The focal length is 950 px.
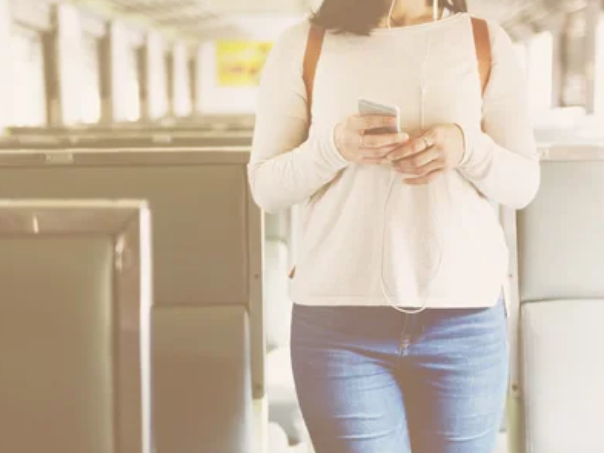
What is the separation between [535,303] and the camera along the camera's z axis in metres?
2.63

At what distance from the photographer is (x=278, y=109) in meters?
1.65

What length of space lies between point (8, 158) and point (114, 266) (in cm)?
172

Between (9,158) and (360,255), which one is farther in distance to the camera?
(9,158)

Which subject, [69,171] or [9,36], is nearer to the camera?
[69,171]

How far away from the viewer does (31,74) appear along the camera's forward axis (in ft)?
42.1

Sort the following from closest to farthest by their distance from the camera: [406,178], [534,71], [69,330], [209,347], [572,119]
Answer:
1. [69,330]
2. [406,178]
3. [209,347]
4. [572,119]
5. [534,71]

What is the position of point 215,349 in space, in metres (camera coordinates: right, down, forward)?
(-0.24, 0.34, 2.62)

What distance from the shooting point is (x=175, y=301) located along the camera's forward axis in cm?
275

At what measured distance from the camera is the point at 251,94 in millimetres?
26709

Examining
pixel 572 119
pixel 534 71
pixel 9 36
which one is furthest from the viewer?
pixel 534 71

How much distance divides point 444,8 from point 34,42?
12.4 metres

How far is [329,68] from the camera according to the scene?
160 centimetres

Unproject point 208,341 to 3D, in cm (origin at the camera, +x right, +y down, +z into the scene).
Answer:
(-26, 32, 263)

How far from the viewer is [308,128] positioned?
5.52 feet

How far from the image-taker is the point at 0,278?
46.5 inches

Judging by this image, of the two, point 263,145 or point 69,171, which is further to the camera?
point 69,171

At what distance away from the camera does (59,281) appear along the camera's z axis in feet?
3.84

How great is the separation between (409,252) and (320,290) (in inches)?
6.3

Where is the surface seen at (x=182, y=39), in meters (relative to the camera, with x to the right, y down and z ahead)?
(-3.19, -4.99, 25.28)

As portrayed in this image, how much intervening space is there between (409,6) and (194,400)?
4.40 feet

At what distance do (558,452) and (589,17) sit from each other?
11355 mm

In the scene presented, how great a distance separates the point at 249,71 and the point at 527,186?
82.6ft
